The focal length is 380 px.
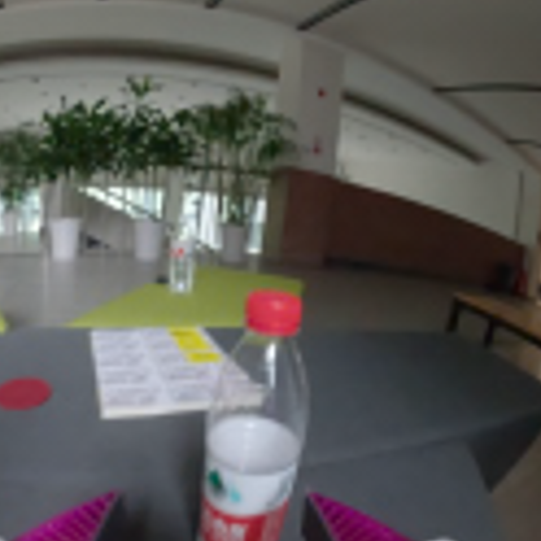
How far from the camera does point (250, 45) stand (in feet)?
15.807

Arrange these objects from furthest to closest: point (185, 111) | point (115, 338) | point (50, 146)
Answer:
point (185, 111), point (50, 146), point (115, 338)

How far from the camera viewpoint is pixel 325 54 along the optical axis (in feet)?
14.494

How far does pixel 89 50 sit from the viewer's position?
471.3 cm

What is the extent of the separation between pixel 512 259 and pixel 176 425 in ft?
28.637

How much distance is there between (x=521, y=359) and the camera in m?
3.621

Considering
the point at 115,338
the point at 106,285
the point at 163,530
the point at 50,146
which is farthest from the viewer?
the point at 50,146

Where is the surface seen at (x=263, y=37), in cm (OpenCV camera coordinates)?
(5.0, -323.4, 446.6)

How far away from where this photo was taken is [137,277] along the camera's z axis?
10.210 feet

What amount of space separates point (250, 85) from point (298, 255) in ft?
11.620

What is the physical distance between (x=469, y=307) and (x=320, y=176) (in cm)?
297.4

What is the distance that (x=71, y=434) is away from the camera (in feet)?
1.286

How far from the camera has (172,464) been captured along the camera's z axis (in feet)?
1.241

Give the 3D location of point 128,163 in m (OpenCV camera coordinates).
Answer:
(-1.428, -1.185, 3.735)

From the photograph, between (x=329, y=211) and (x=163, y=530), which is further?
(x=329, y=211)

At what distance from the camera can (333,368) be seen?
0.741 meters

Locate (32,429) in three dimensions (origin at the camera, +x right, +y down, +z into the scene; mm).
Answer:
(-297, 189, 379)

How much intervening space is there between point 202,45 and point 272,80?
1.503m

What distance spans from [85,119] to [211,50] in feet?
8.787

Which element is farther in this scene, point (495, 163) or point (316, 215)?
point (495, 163)

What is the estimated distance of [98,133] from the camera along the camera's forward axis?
11.115 feet

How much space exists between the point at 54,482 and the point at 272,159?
419.6cm

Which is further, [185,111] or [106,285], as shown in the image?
[185,111]
